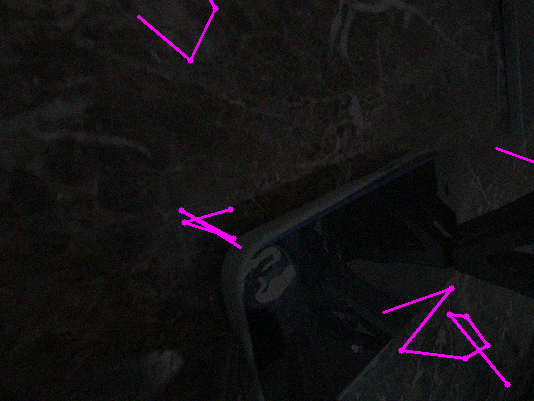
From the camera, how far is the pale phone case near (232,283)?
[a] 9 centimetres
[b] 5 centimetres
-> [a] 9 centimetres
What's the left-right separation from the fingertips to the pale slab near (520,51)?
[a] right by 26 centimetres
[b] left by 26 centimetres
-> [a] right by 26 centimetres
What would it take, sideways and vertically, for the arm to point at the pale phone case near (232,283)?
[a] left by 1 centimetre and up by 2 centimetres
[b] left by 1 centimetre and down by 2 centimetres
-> [a] left by 1 centimetre and up by 2 centimetres
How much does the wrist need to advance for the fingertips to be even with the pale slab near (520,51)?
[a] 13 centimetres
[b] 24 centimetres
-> [b] 24 centimetres
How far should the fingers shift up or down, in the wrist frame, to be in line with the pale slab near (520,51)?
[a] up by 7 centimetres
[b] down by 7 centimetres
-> [a] up by 7 centimetres
